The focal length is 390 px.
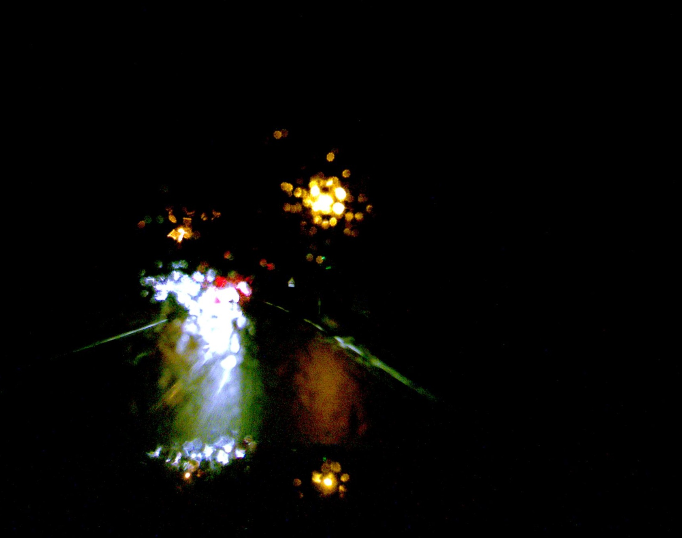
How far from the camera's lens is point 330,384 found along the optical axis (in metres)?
6.24

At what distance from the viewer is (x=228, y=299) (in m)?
27.5

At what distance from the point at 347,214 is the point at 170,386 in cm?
3207

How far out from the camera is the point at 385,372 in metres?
7.49

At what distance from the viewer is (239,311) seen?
91.1 ft

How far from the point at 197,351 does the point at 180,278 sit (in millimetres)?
16916

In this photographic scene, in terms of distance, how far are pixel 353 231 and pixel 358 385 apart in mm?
30647

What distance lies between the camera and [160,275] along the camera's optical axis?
24416 mm

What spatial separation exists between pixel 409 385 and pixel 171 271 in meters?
22.1

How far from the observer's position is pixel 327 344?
11.2 metres

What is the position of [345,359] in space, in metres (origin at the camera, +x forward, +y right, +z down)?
(8.65, 0.10, 1.95)

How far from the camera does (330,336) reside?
1326cm

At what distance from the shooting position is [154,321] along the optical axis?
18.1 meters

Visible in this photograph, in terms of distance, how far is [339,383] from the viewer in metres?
6.43

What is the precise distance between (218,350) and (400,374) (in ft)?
15.6

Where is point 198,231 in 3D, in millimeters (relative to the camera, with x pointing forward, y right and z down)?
(25302, -9454, -2548)

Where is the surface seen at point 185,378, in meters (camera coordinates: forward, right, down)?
(6.58, -2.74, 1.93)

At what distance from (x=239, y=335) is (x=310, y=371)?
22.0 feet
